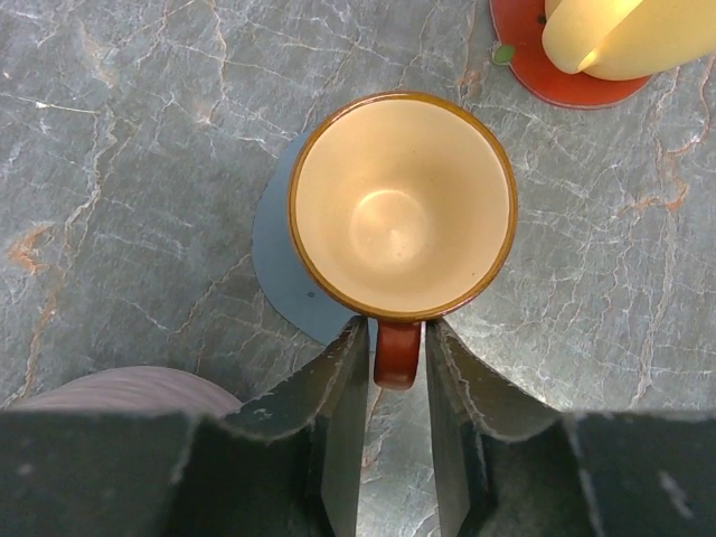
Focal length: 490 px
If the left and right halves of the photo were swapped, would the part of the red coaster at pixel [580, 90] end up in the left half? Yes
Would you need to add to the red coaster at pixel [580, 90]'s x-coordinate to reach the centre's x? No
